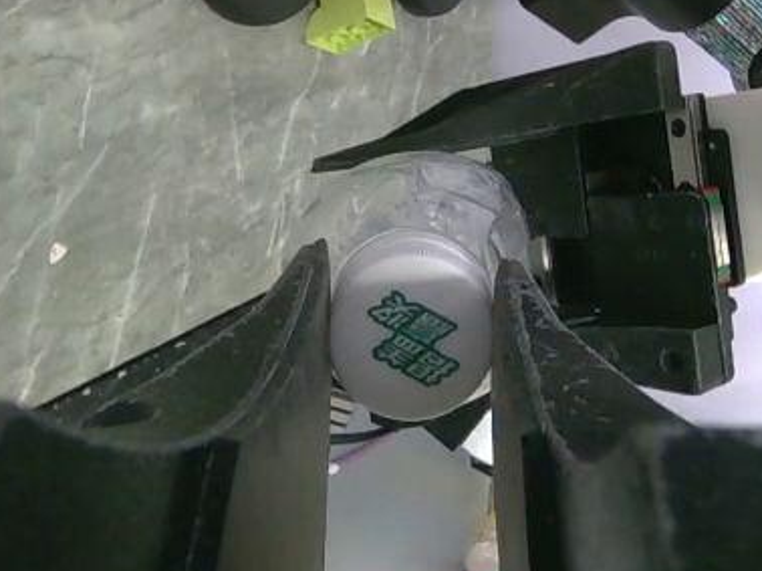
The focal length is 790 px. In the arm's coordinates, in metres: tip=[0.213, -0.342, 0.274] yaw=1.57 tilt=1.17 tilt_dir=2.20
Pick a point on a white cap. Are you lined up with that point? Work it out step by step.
White cap: at (412, 291)
Spot straight below the gripper: left of the picture
Error right in the picture ≈ -0.022 m (measured parallel to the ground, though from here the point appears right of the landing spot)
Error up in the picture ≈ 0.006 m
Picture right, in the arm's axes = (cos(yaw), sin(yaw)) = (cos(1.57), sin(1.57)) = (0.001, 1.000)
Picture up, in the arm's axes = (-sin(yaw), cos(yaw)) = (-1.000, 0.001)
Move = error right · picture right + error up · picture up = -0.022 · (0.001, 1.000) + 0.006 · (-1.000, 0.001) = (-0.006, -0.022) m
Target = tip + move = (0.213, -0.342) + (-0.006, -0.022) = (0.207, -0.364) m
Distance to move = √((-0.006)² + (-0.022)²) = 0.023 m
Lined up (within 0.02 m)? 0.023 ≥ 0.02, so no
